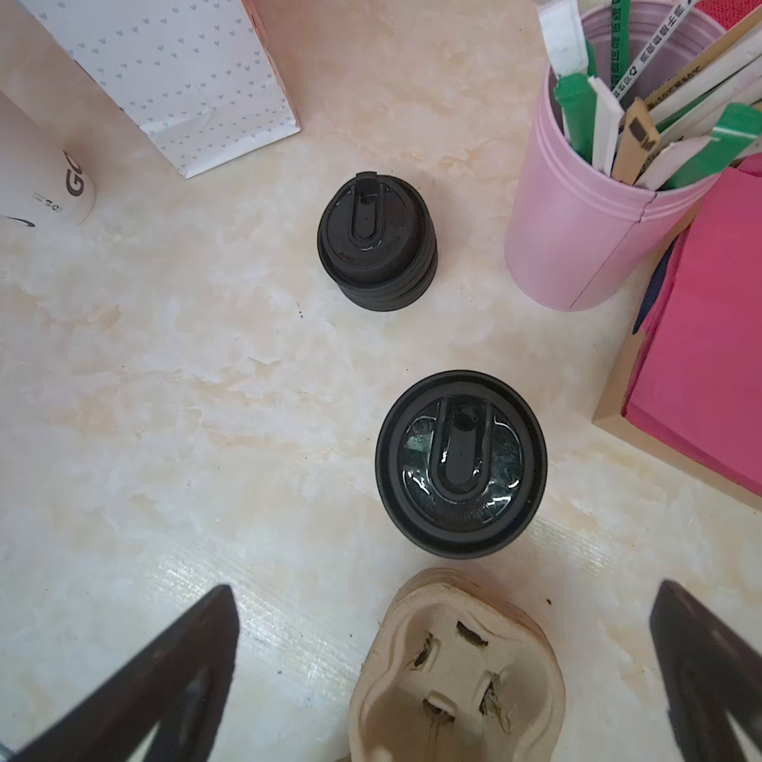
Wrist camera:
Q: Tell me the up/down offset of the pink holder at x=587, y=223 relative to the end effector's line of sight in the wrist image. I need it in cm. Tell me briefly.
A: Target offset 4.9cm up.
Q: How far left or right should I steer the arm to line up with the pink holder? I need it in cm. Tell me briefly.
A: About 8.1cm to the right.
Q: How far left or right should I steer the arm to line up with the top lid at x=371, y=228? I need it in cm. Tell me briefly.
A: My estimate is 5.2cm to the left.
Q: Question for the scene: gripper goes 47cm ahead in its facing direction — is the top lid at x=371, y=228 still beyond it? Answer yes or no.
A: No.
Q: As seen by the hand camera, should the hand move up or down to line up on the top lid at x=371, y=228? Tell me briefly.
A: I'd say up.
